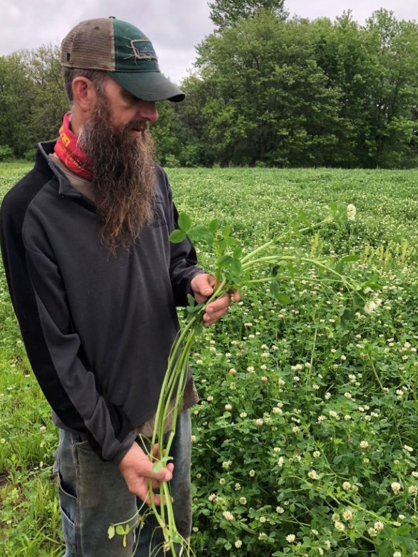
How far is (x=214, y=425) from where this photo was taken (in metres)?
2.60

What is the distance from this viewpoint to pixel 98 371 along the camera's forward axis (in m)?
1.57

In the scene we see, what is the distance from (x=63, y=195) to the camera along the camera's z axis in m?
1.46

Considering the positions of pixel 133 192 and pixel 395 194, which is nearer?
pixel 133 192

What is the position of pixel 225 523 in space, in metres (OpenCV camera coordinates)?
(0.08, 1.14, 2.02)

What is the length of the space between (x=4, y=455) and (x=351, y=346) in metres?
2.61

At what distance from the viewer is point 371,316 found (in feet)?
12.3

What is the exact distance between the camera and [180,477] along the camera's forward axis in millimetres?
1958

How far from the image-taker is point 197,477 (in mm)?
2447

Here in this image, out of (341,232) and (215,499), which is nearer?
(215,499)

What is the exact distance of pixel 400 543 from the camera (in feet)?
5.44

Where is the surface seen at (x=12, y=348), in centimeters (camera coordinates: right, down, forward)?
(-197, 70, 430)

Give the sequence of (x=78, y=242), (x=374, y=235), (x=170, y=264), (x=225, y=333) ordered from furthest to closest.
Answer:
(x=374, y=235) → (x=225, y=333) → (x=170, y=264) → (x=78, y=242)

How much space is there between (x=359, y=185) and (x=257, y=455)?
1433 centimetres

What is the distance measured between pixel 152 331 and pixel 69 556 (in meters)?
0.96

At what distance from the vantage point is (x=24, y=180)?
1.48 m

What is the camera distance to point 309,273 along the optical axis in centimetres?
455

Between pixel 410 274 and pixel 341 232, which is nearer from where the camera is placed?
pixel 410 274

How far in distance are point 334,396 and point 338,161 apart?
135 ft

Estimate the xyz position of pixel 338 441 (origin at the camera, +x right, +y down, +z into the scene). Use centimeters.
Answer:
(62, 78, 209)

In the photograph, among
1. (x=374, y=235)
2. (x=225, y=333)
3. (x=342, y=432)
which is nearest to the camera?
(x=342, y=432)

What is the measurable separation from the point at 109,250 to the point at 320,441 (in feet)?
5.38

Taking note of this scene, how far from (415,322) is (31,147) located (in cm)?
5094
